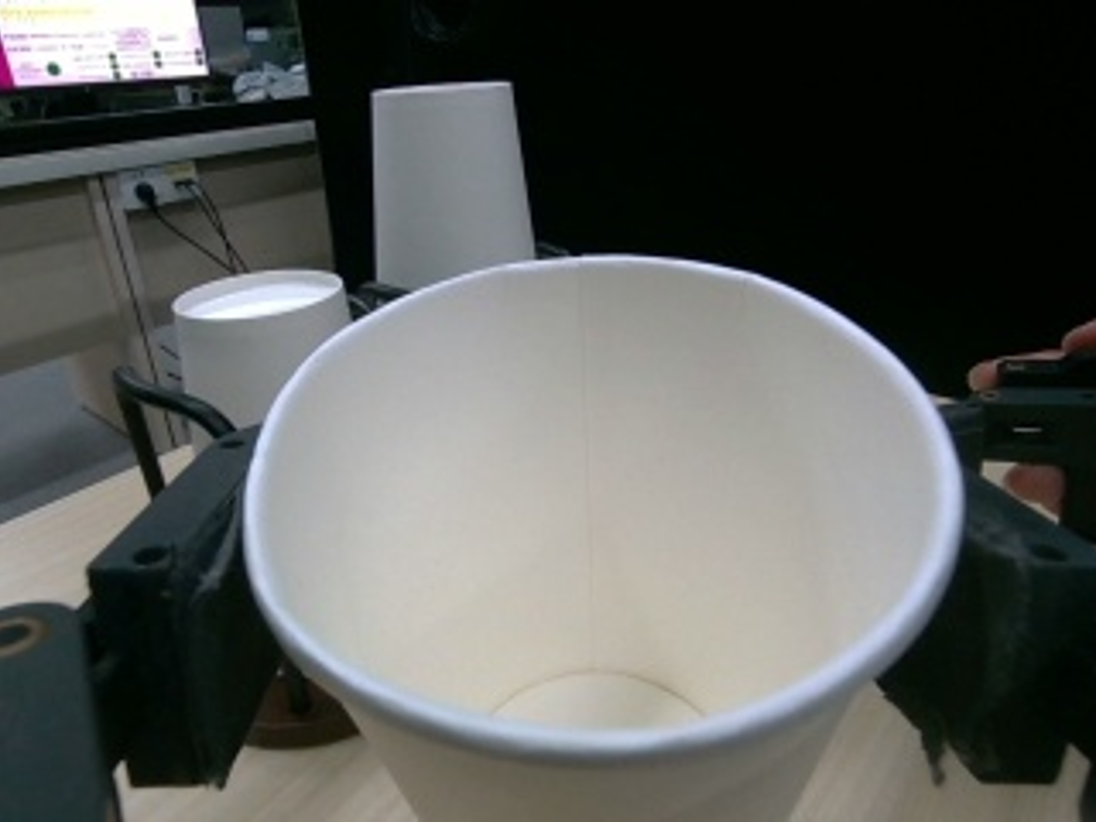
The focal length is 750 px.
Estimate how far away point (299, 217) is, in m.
1.778
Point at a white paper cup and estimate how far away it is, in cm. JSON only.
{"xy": [607, 477], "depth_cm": 11.0}
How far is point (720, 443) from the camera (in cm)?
9.6
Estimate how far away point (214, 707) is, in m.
0.071
